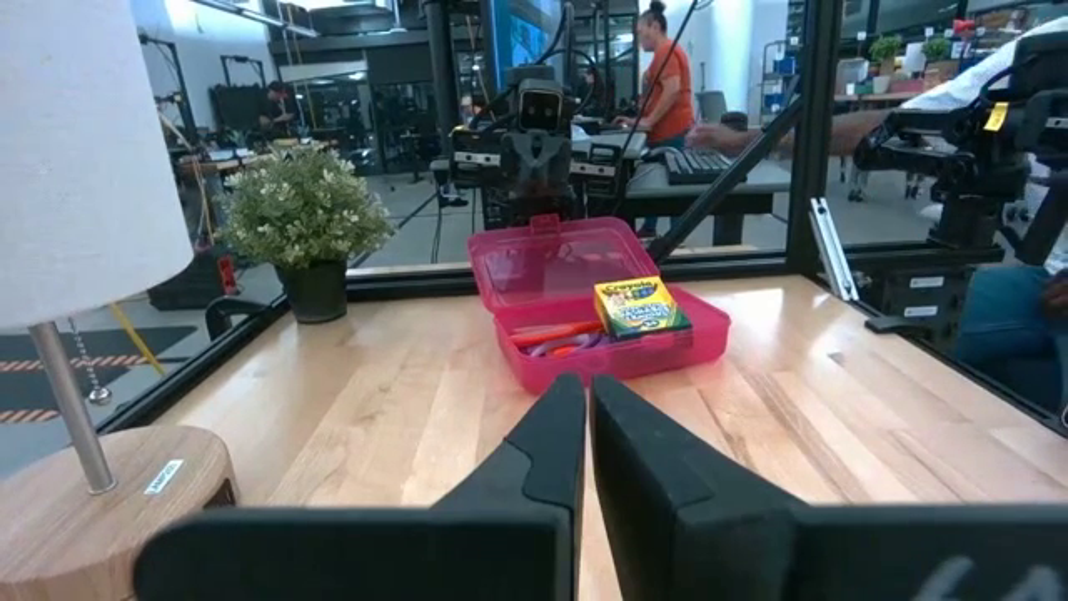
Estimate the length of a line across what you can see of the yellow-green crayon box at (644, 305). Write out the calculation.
Physical size: about 7.5 cm
Edge pixels: (599, 314), (673, 300)
Size in pixels = sqrt((673 - 599)^2 + (314 - 300)^2) = 75 px
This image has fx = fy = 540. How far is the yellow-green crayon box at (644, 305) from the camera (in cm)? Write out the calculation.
Depth = focal length * physical size / size in pixels = 540 * 7.5 / 75 = 54.0 cm
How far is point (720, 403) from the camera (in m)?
0.450
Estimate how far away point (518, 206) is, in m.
0.705
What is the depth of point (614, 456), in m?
0.084
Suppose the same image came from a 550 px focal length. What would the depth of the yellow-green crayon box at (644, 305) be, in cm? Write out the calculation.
Depth = focal length * physical size / size in pixels = 550 * 7.5 / 75 = 55.0 cm
